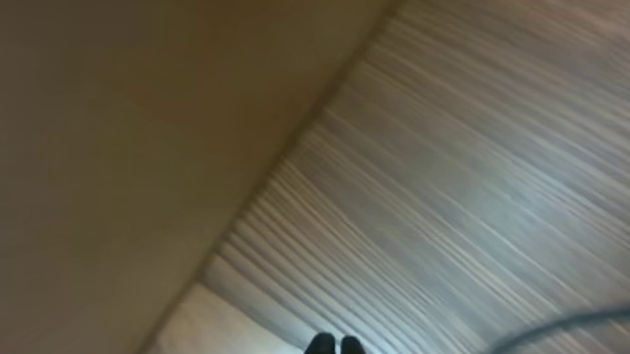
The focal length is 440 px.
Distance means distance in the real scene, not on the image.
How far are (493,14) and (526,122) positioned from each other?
5.6 cm

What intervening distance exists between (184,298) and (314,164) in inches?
4.79

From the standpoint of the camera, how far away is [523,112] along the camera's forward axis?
18.6cm

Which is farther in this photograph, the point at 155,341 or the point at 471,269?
the point at 155,341

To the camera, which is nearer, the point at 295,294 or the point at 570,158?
the point at 570,158

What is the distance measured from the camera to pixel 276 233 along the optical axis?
0.812 feet

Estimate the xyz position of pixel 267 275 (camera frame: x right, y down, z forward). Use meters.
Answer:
(-0.027, 0.056, 0.246)

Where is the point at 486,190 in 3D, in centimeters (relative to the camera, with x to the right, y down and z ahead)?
(7.6, 0.6, 18.8)

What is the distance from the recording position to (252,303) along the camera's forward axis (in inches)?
9.76

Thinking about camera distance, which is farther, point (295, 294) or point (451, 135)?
point (295, 294)

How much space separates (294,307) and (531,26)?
0.592ft

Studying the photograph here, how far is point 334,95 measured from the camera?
0.241 meters

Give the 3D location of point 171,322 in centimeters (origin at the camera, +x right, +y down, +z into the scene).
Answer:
(-9.2, 9.3, 27.7)

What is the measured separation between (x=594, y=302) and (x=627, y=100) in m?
0.081

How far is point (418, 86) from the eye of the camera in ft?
0.708

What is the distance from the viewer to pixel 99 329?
23.8 centimetres

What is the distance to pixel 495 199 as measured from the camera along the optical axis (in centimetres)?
18.5

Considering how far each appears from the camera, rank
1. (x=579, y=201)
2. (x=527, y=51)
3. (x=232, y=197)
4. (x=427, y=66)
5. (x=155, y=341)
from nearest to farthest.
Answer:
(x=579, y=201) < (x=527, y=51) < (x=427, y=66) < (x=232, y=197) < (x=155, y=341)

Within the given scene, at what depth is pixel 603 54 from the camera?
173 mm

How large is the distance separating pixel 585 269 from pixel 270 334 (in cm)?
16.0

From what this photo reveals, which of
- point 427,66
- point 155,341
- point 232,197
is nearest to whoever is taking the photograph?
point 427,66

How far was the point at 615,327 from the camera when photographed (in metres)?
0.153

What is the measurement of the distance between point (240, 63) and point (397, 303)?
13.0 cm
